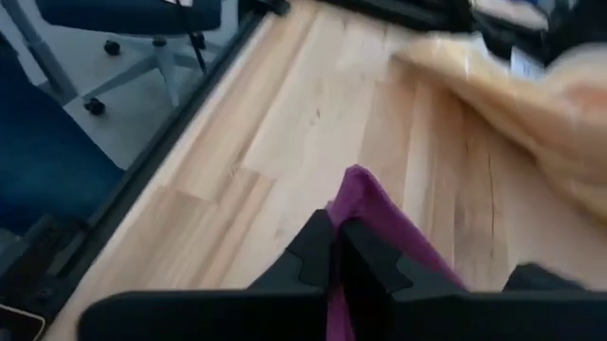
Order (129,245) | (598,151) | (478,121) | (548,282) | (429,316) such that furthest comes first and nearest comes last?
(478,121), (598,151), (129,245), (548,282), (429,316)

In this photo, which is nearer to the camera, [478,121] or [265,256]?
[265,256]

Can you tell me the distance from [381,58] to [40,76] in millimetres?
1451

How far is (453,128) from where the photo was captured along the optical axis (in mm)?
302

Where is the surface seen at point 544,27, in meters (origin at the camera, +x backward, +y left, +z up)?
(-0.378, -0.302, 0.179)

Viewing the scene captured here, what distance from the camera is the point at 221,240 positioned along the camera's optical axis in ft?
0.669

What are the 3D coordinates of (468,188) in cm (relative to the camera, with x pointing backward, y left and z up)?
(-26.4, -14.3, -1.4)

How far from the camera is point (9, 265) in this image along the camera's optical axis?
13.8cm

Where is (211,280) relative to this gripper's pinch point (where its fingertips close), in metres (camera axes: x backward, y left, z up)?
(-0.079, 0.068, -0.049)

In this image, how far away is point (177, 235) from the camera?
20.1 cm

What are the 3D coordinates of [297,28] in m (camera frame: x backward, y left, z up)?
(-0.351, 0.007, 0.164)

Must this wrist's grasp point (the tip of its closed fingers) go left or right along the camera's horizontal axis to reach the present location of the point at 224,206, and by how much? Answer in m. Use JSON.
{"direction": "left", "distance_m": 0.067}

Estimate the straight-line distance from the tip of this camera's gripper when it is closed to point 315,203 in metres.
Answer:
0.123

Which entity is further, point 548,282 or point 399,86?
point 399,86

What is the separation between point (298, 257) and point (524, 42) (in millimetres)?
459

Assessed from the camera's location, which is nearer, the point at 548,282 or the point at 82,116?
the point at 548,282

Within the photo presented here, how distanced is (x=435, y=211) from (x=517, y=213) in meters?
0.076

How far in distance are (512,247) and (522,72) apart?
227 millimetres

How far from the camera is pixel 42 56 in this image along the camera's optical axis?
118.7cm

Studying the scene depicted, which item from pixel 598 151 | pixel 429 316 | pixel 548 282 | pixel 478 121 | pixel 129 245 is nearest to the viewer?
pixel 429 316

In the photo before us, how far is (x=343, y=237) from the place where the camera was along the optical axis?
8.8 centimetres

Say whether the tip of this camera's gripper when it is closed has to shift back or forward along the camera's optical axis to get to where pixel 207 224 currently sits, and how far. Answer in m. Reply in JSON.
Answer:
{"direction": "forward", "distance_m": 0.099}

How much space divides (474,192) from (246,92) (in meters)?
0.222

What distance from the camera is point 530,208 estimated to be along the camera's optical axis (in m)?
0.262

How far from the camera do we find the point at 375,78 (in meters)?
0.326

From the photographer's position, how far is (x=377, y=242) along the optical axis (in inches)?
3.15

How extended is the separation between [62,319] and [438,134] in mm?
314
